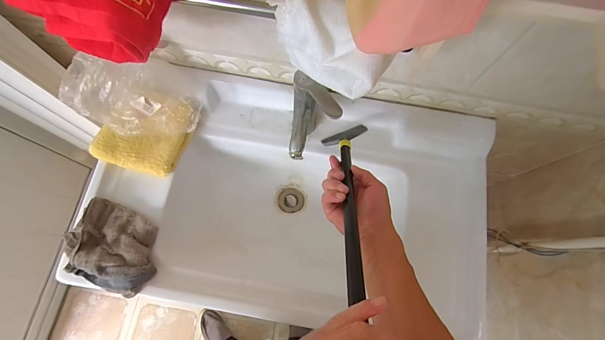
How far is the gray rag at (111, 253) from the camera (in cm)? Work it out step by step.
Endpoints: (65, 232), (155, 274)
Real size: about 18.4 cm
Apparent size = sqrt((155 - 65)^2 + (274 - 232)^2) = 99 px
Focal length: about 310 px
Distance from the camera = focal length * real size / apparent size = 310 * 18.4 / 99 = 57.6 cm
